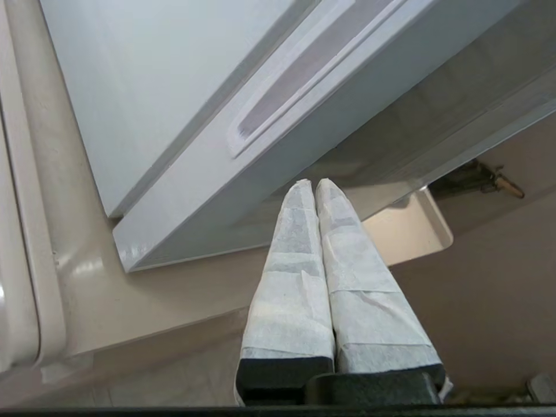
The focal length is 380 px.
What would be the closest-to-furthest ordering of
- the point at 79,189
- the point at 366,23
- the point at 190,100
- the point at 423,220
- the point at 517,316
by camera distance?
1. the point at 366,23
2. the point at 190,100
3. the point at 79,189
4. the point at 423,220
5. the point at 517,316

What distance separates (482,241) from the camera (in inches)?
72.94

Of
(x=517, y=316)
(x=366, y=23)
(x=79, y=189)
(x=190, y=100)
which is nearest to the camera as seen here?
(x=366, y=23)

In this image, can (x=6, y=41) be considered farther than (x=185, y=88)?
Yes

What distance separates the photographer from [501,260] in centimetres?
179.6

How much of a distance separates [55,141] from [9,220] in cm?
10.2

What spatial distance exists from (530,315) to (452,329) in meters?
0.378

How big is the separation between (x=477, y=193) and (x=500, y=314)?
0.601 metres

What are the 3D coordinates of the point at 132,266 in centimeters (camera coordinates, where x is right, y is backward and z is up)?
(-11.7, -30.5, -4.7)

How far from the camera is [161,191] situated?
275mm

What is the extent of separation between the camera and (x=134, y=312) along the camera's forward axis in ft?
1.032

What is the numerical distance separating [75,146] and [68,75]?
0.072 m

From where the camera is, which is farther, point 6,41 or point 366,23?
point 6,41

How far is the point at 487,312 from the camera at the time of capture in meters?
1.837

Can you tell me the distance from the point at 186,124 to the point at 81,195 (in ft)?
0.480

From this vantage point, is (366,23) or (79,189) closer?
(366,23)

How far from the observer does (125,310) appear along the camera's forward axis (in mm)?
311

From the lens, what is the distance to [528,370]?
1704 mm

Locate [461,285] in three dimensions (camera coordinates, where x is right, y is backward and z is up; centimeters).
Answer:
(95.0, -192.2, -40.0)

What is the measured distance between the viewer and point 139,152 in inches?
11.12

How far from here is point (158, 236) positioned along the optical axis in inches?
10.98

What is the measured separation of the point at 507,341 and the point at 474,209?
0.655 metres

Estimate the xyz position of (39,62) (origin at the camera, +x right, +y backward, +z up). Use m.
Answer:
(-0.229, -0.363, 0.140)
